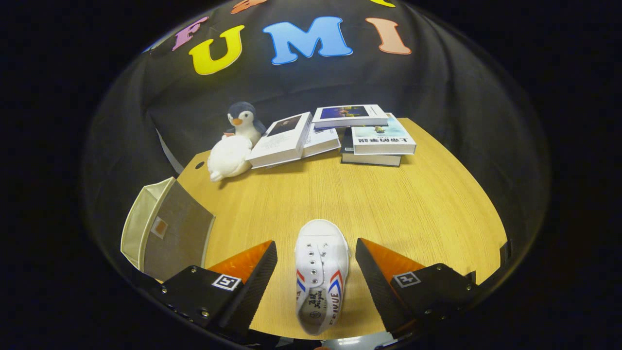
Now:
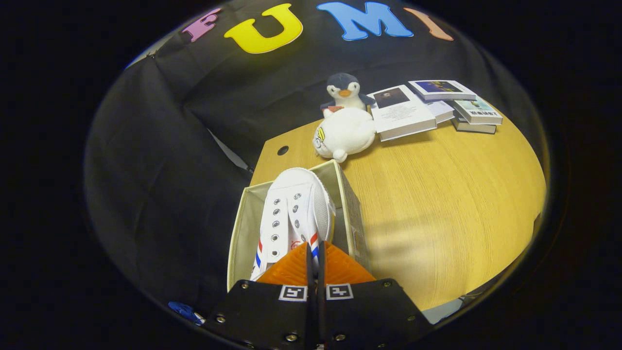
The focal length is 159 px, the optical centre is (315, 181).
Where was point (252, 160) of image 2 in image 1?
hidden
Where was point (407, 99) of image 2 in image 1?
[293, 127]
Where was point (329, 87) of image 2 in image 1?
[228, 115]
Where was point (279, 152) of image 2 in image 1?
[196, 167]
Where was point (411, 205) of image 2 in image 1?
[245, 229]
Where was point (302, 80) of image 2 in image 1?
[229, 104]
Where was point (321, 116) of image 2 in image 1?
hidden
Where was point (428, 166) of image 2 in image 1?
[280, 196]
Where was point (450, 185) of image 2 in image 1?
[291, 219]
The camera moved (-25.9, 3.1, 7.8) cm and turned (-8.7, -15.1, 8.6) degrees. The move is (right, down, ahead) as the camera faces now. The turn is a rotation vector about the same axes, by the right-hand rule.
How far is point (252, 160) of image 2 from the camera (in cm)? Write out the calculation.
Match in image 1: hidden, so can't triangulate
Estimated depth ≈ 102.0 cm
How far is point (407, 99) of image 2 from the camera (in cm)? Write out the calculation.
Match in image 1: (293, 127)
Lens distortion: too large to triangulate
Estimated depth ≈ 37.7 cm
